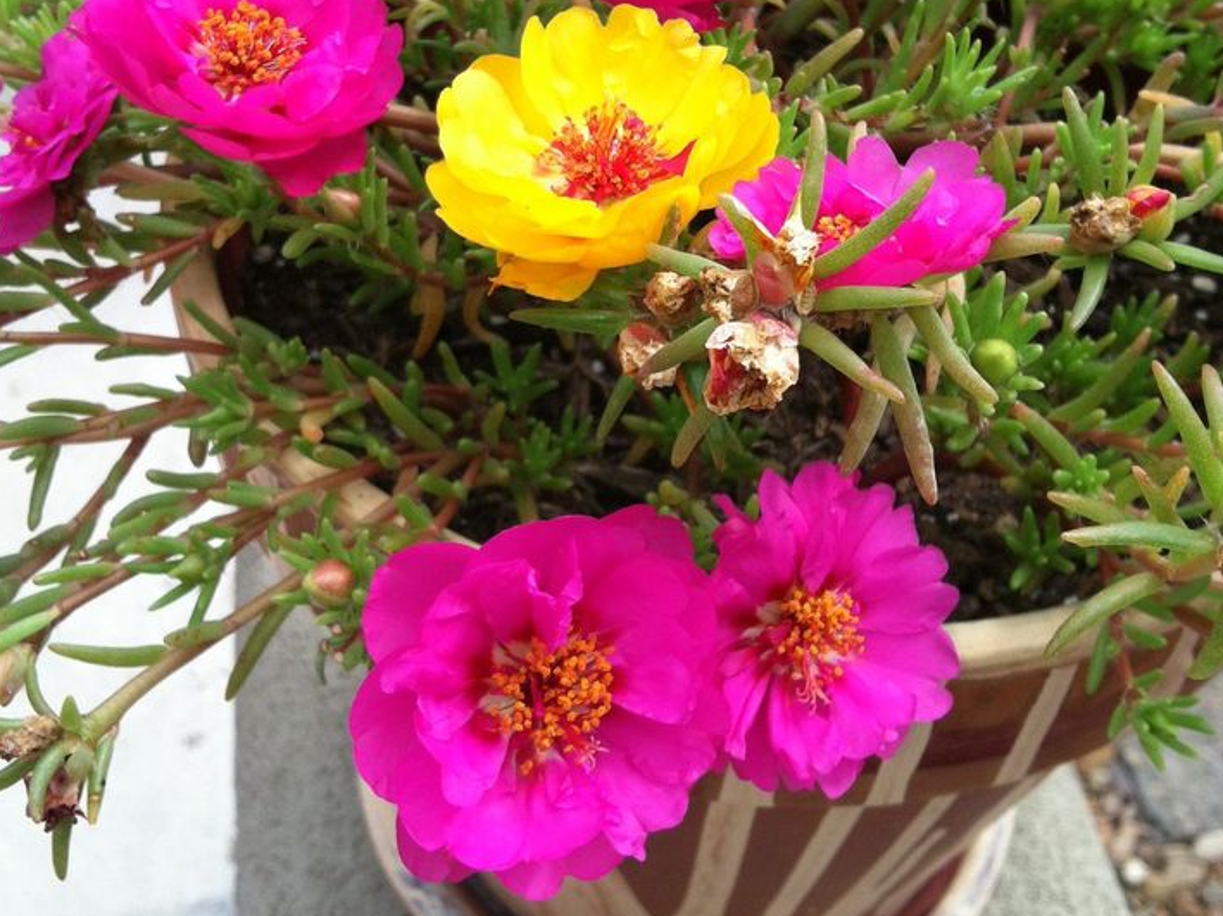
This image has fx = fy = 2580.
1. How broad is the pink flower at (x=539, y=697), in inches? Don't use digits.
two inches
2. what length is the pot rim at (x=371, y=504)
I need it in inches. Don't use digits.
six inches
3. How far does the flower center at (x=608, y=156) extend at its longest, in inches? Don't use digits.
one inch
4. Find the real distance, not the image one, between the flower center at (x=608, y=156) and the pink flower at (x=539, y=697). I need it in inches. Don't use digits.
three inches
